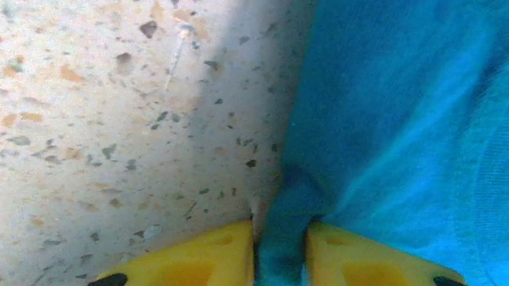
> From fingertips to the blue cloth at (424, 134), what's the distance in centimetres?
4.7 cm
